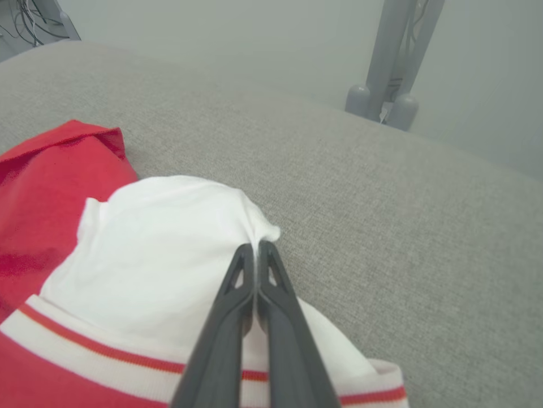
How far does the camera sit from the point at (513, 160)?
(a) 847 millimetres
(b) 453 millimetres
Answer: b
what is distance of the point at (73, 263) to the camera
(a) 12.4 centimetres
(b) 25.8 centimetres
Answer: a
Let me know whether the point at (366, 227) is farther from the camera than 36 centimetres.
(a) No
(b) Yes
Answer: a
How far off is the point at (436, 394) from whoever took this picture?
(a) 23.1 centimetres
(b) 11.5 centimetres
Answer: b
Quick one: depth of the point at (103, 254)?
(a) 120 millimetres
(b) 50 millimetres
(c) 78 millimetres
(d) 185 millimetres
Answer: a
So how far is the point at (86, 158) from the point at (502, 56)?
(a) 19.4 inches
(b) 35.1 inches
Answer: a
